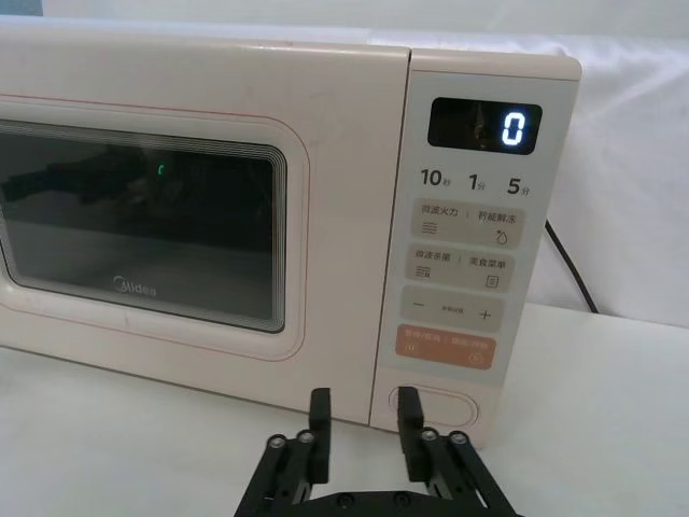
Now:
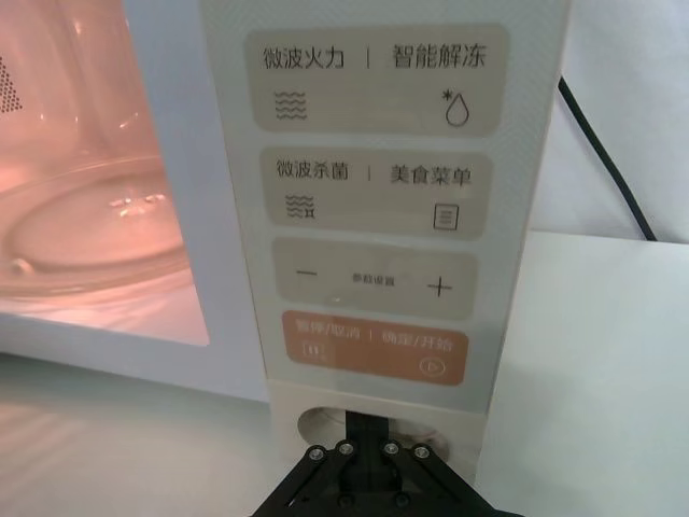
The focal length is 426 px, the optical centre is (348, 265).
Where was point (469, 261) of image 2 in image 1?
[501, 302]
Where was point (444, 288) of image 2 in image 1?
[487, 315]
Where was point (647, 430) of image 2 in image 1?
[588, 425]
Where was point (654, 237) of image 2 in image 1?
[595, 309]
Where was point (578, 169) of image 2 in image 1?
[545, 258]
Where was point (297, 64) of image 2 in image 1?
[436, 212]
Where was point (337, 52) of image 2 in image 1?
[455, 210]
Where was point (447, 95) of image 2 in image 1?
[498, 231]
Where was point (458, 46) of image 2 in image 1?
[505, 215]
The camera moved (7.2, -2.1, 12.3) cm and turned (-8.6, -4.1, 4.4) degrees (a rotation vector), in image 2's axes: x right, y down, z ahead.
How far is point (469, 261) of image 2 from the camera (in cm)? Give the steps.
Match in image 1: (501, 302)
Lens distortion: small
With the camera's turn undone = (501, 302) rotated by (8.6, 4.1, -4.4) degrees = (536, 225)
Disparity in x = 536 - 469 = 67 px
Pixels from centre = 536 - 348 = 188 px
Depth = (focal length * move right - pixels from centre * move ahead) / disparity = (426 * 7.2 - 188 * 12.3) / 67 = (3067.2 - 2312.4) / 67 = 754.8 / 67 = 11.3 cm
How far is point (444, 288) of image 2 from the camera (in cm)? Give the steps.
Match in image 1: (487, 315)
Lens distortion: small
With the camera's turn undone = (487, 315) rotated by (8.6, 4.1, -4.4) degrees = (522, 239)
Disparity in x = 522 - 444 = 78 px
Pixels from centre = 522 - 348 = 174 px
Depth = (focal length * move right - pixels from centre * move ahead) / disparity = (426 * 7.2 - 174 * 12.3) / 78 = (3067.2 - 2140.2) / 78 = 927 / 78 = 11.9 cm
